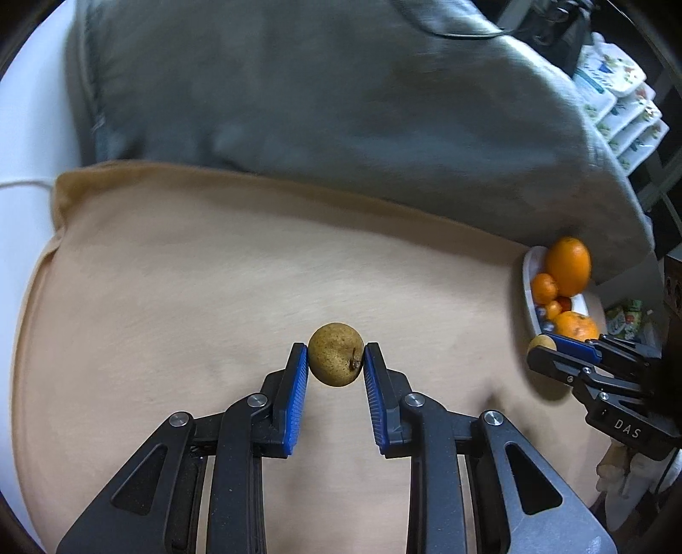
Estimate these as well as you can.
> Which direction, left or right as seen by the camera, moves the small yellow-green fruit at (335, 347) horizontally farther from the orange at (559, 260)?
Left.
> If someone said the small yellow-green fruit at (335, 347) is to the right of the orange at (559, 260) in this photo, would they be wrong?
Yes.
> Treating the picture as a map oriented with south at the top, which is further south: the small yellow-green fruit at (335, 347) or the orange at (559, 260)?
The orange.
